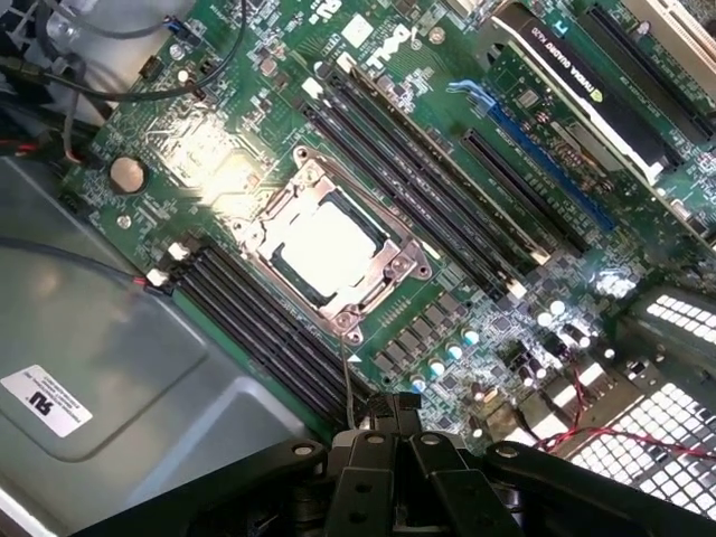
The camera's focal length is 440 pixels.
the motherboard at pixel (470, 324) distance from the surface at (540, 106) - 12.3 centimeters
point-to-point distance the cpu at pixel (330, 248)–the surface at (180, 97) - 12.0 centimeters
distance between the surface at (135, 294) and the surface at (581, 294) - 25.2 centimeters
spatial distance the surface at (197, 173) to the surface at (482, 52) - 16.5 centimeters
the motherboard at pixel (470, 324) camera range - 25.4 centimeters
